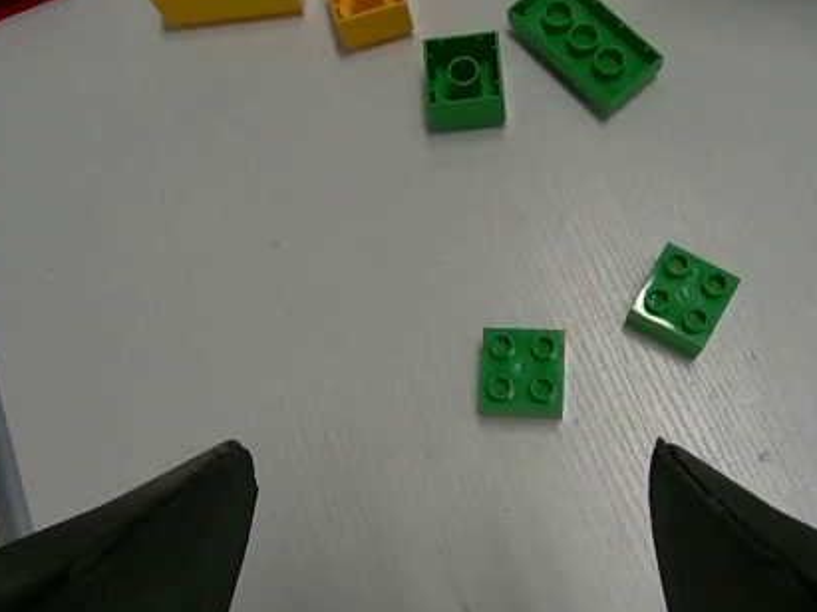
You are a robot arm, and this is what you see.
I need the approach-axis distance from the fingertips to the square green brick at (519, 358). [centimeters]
About 11 cm
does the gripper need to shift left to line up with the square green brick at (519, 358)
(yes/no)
No
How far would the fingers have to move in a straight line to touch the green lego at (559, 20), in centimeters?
About 26 cm
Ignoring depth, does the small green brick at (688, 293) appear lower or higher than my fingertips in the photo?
Higher
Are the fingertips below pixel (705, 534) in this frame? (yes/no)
No
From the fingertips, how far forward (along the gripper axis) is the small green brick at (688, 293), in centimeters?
About 13 cm
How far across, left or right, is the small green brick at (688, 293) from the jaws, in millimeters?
Right by 83 mm
